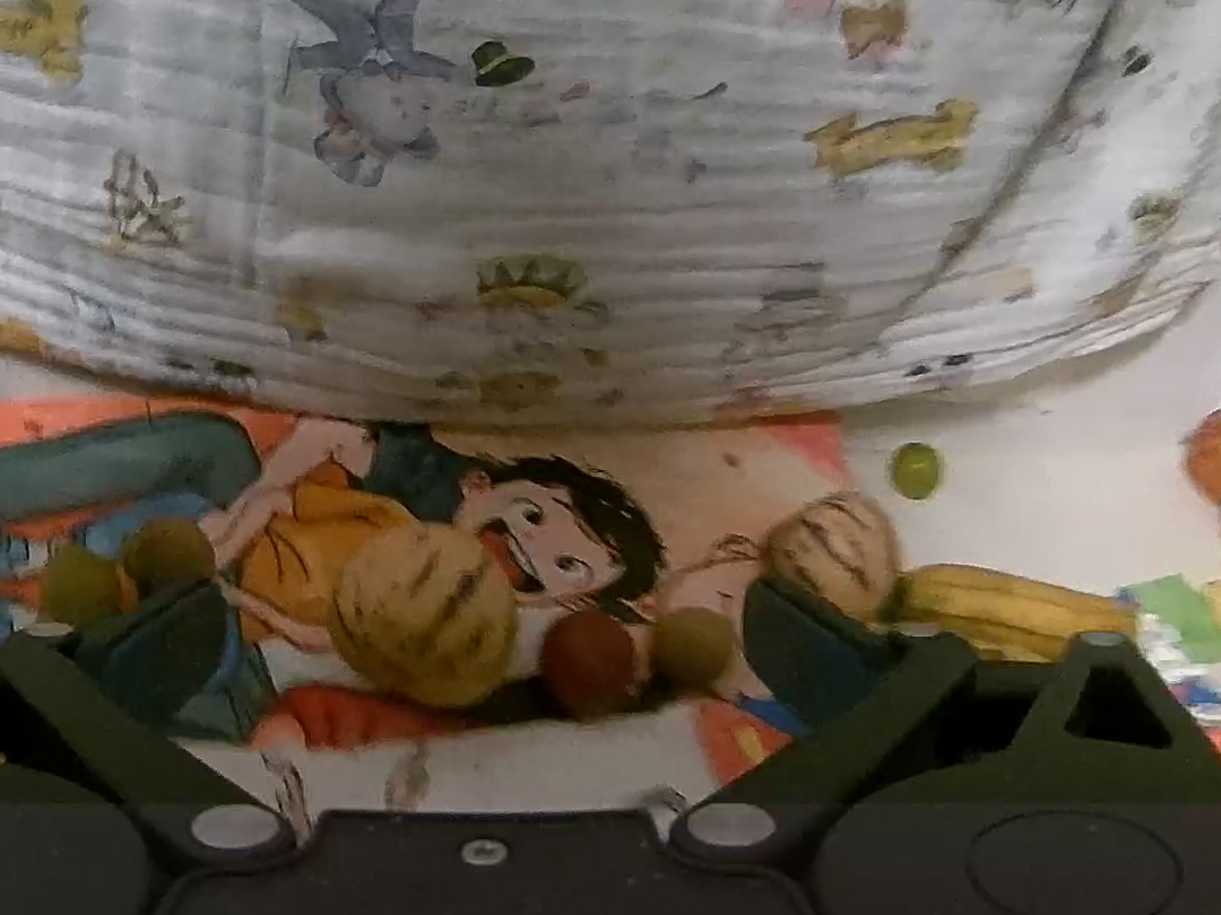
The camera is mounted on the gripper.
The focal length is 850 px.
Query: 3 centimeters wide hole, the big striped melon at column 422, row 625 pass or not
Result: No
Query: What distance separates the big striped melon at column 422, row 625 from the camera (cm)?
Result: 21.3 centimeters
